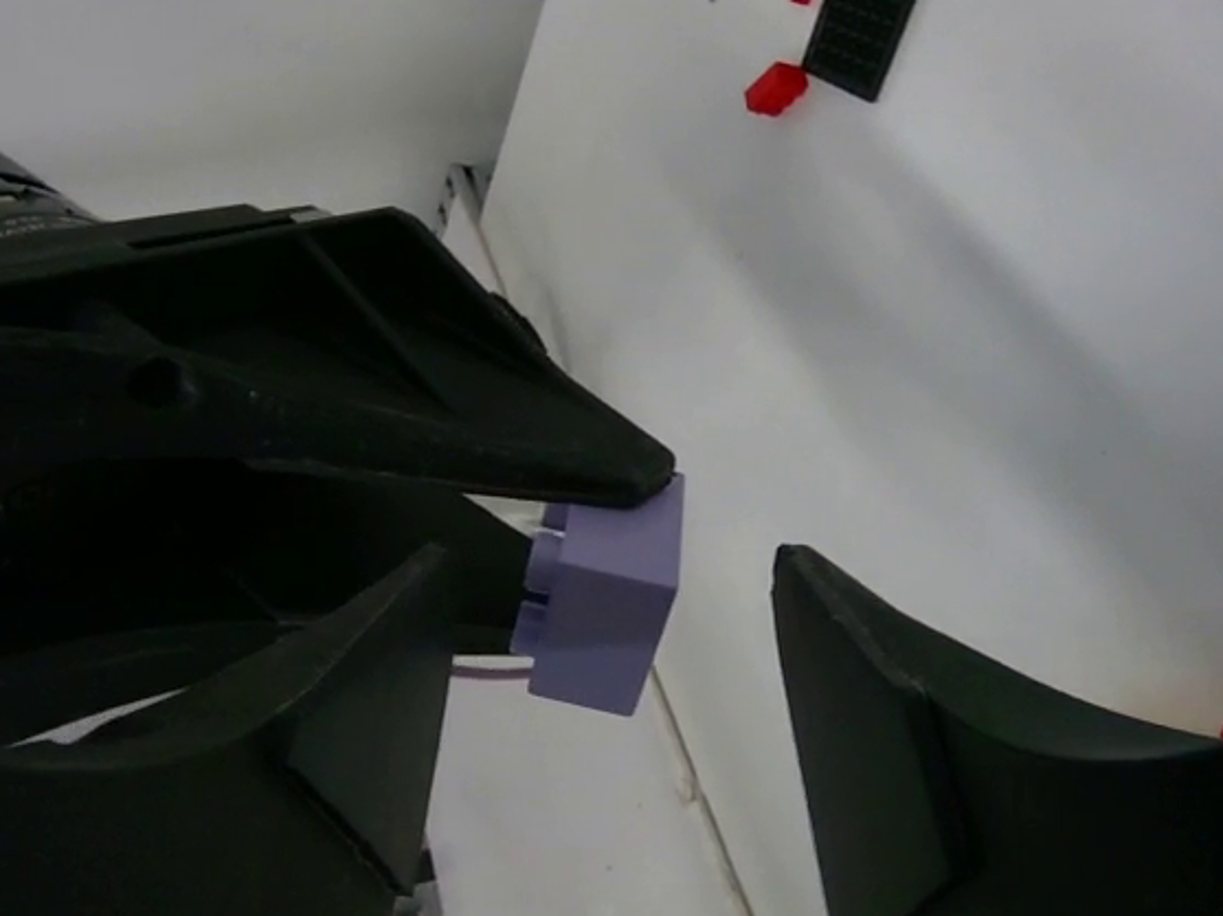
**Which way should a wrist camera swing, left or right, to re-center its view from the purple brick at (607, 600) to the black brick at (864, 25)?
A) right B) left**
A) right

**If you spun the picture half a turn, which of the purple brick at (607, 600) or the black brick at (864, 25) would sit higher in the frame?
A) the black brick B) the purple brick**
B) the purple brick

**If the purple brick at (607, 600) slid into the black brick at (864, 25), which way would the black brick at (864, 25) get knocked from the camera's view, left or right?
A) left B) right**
B) right

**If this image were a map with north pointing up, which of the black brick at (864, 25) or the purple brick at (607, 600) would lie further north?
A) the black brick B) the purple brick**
A) the black brick

